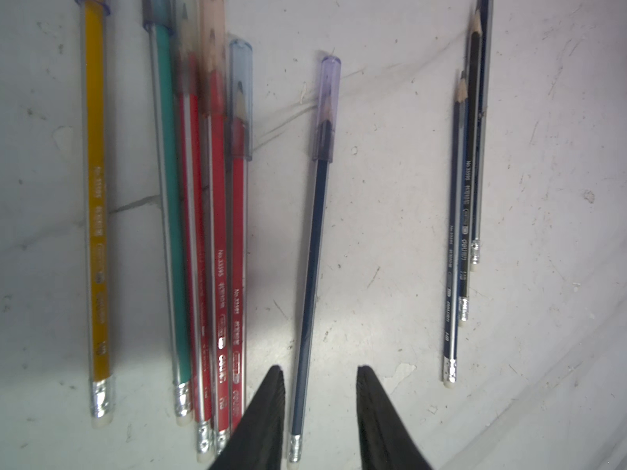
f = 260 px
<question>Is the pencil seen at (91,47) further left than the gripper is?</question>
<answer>yes</answer>
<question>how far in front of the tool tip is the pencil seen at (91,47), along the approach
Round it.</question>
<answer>Estimated 2 inches.</answer>
